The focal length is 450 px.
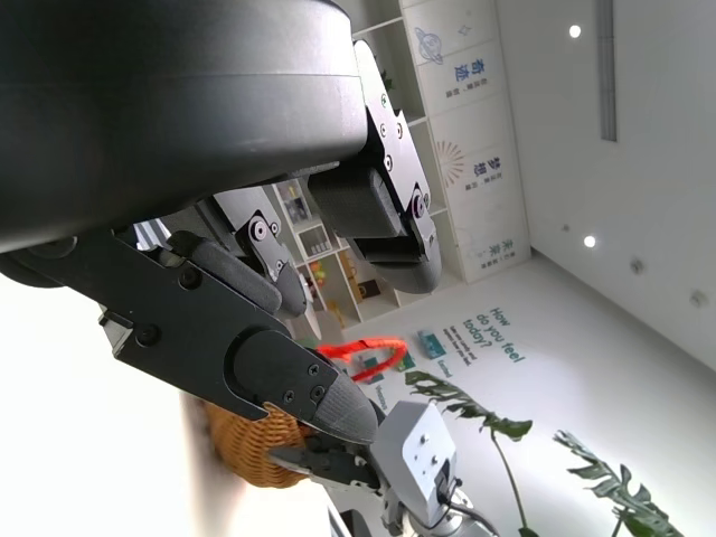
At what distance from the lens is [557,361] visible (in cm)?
322.5

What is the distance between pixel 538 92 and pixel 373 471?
139.48 inches

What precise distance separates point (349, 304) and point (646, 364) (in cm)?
252.8

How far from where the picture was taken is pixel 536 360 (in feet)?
10.83

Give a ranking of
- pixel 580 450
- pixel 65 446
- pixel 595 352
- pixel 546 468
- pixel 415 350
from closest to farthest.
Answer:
pixel 65 446
pixel 580 450
pixel 546 468
pixel 595 352
pixel 415 350

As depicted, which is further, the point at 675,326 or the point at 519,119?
the point at 519,119

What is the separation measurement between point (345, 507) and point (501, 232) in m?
2.75

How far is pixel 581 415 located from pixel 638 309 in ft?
3.16

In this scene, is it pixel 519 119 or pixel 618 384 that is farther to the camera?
pixel 519 119

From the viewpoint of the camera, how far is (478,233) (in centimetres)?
418.4

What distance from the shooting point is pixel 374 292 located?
454.2 centimetres

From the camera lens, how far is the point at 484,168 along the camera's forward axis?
3945mm

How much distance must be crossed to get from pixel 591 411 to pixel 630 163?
158.9cm

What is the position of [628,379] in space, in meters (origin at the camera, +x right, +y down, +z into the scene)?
(1.755, 0.741, 2.923)

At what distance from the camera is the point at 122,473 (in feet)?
0.98

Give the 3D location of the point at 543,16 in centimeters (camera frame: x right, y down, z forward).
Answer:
(120.8, -170.6, 296.5)

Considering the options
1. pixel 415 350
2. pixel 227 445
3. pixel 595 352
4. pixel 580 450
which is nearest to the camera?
pixel 227 445

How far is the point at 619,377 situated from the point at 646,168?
1375 millimetres

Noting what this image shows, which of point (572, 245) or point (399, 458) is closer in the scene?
point (399, 458)

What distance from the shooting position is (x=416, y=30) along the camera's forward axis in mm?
3409

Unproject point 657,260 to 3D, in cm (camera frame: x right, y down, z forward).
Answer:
(189.4, -5.5, 284.0)

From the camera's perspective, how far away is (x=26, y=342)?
0.858 ft

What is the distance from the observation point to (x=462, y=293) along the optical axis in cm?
421.2
